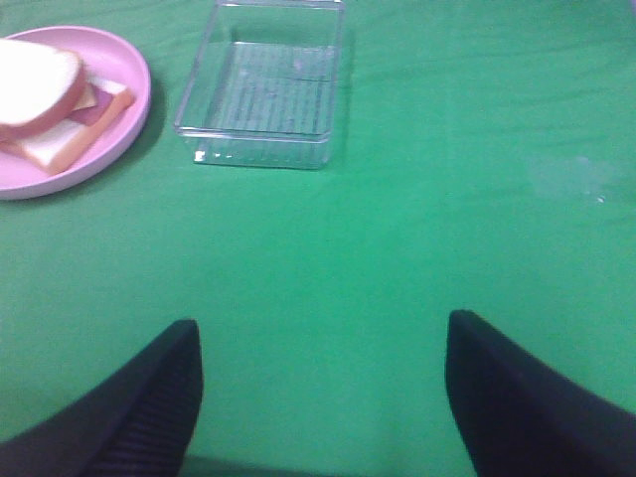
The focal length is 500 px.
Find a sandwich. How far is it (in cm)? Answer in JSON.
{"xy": [44, 103], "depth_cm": 42.2}
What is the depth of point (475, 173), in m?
0.441
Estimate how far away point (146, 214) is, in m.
0.418
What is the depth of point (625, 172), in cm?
44.1
